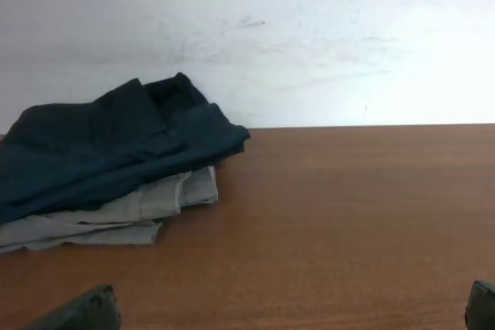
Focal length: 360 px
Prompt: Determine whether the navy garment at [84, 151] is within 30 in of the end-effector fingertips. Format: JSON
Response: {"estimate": true}

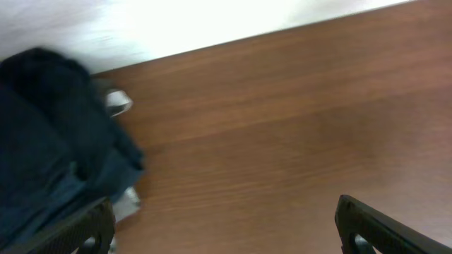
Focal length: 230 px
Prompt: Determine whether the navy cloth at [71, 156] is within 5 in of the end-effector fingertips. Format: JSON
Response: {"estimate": false}

